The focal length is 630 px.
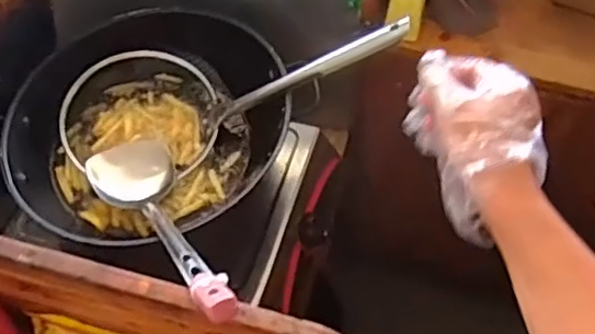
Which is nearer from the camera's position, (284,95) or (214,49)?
(284,95)

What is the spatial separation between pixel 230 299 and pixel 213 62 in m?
0.430

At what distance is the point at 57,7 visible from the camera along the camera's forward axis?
84.2 centimetres

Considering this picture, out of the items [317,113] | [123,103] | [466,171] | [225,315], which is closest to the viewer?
[466,171]

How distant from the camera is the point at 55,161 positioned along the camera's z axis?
783mm

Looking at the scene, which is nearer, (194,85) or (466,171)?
(466,171)

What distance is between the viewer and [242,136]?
0.814 m

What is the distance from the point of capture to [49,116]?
79.4cm

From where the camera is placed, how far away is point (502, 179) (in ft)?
1.437

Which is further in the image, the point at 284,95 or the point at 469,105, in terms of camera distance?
the point at 284,95

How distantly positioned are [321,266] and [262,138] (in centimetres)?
69.2

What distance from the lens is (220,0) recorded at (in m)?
0.838

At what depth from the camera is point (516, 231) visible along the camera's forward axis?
0.439m

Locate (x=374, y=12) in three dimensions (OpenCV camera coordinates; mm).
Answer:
(110, -221, 894)

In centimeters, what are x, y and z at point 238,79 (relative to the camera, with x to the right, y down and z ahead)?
(-7.9, -11.8, 85.3)

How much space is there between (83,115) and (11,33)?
0.128 m

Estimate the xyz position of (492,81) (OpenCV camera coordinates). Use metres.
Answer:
(0.151, -0.066, 0.482)

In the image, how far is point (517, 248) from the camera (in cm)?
44.1

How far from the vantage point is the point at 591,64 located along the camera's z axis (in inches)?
36.70

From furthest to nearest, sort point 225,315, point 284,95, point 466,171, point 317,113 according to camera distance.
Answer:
point 317,113 > point 284,95 > point 225,315 > point 466,171

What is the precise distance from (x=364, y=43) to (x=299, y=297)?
1.124ft

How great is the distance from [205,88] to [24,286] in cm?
33.0

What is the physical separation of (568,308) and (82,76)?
0.643 meters
